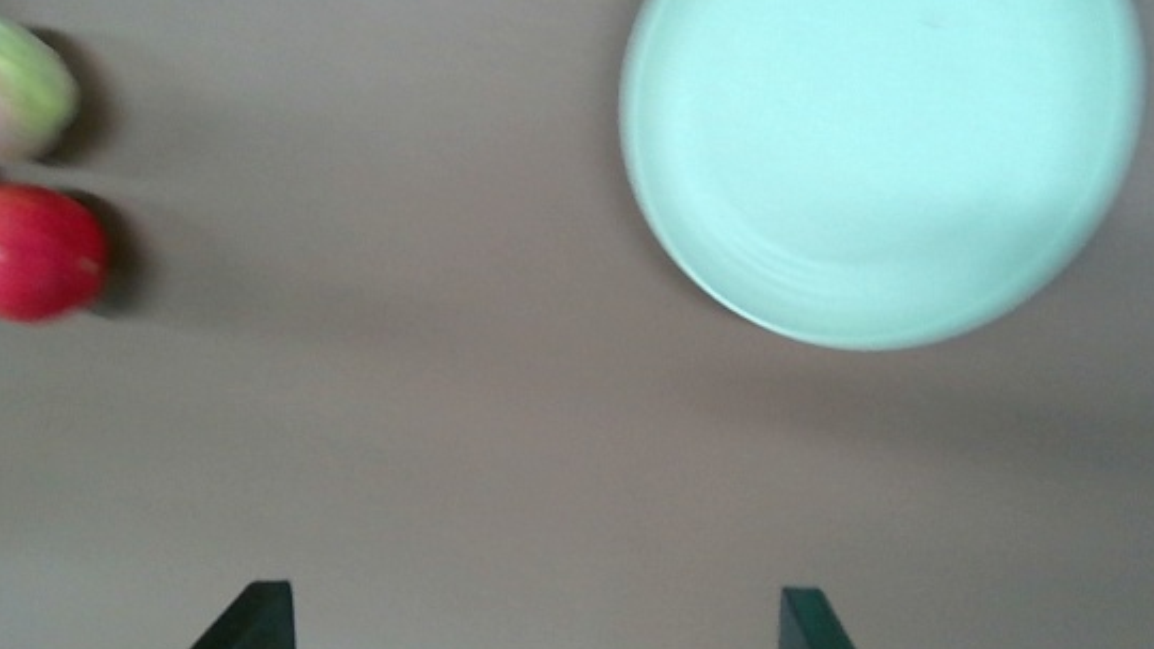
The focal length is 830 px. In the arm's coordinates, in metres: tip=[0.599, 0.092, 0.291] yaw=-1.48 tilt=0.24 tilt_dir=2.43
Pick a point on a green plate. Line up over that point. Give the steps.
Green plate: at (884, 95)
Spot straight below the gripper: (667, 265)
Offset right in the picture ~ 0.104 m
Offset up in the picture ~ 0.088 m
Picture right, in the arm's axes = (cos(yaw), sin(yaw)) = (cos(-1.48), sin(-1.48)) = (0.091, -0.996)
Picture up, in the arm's axes = (-sin(yaw), cos(yaw)) = (0.996, 0.091)
Move = offset right * picture right + offset up * picture up = 0.104 * (0.091, -0.996) + 0.088 * (0.996, 0.091) = (0.097, -0.096) m
Target = tip + move = (0.599, 0.092) + (0.097, -0.096) = (0.696, -0.004) m
Distance to move = sqrt(0.097**2 + (-0.096)**2) = 0.136 m
Lined up before moving (within 0.02 m)? 0.136 >= 0.02, so no
